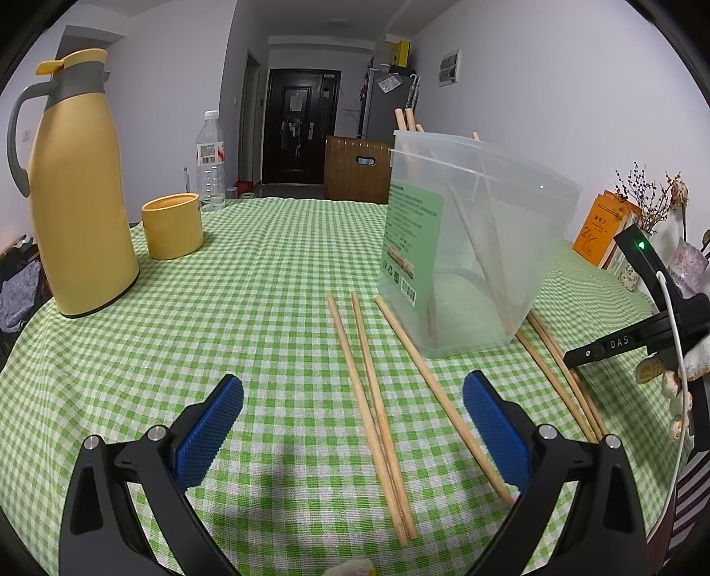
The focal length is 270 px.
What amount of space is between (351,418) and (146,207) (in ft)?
1.308

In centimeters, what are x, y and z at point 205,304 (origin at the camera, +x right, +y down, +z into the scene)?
(-15.1, 0.5, 25.3)

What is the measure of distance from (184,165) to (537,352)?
114.69 inches

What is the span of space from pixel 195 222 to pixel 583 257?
3.400 feet

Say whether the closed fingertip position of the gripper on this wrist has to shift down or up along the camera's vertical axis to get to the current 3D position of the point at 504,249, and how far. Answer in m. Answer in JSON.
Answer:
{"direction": "up", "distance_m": 0.072}

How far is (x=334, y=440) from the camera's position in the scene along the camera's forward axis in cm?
15.7

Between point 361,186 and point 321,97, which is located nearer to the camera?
point 361,186

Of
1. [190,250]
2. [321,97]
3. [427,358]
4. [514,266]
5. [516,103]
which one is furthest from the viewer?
[321,97]

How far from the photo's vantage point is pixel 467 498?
0.124m

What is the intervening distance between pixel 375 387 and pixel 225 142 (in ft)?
9.900

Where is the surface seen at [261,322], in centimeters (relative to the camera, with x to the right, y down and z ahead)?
(-8.4, 2.1, 24.4)

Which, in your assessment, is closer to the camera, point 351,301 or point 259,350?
point 259,350

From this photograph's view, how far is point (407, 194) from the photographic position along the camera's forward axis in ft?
0.702

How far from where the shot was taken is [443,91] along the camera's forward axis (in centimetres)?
179.1

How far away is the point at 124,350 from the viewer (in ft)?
0.591

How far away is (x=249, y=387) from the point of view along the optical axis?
181mm

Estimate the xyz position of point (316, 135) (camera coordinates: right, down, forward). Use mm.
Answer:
(-606, -2749, 3966)

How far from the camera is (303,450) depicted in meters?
0.148

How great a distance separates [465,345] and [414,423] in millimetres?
95

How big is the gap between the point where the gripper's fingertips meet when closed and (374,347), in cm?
10.7

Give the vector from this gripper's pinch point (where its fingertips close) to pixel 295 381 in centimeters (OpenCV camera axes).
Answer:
(-4.2, 2.6, 6.3)

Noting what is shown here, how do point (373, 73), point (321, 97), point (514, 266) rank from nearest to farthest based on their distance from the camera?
point (514, 266) < point (373, 73) < point (321, 97)

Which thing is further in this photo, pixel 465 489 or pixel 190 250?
pixel 190 250

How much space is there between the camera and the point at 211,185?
48.7 centimetres

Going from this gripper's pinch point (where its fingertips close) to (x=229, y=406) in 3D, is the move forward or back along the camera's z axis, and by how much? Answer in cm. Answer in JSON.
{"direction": "back", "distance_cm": 3.7}

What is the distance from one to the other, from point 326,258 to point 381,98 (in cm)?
293.6

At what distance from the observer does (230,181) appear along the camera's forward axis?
2.671 meters
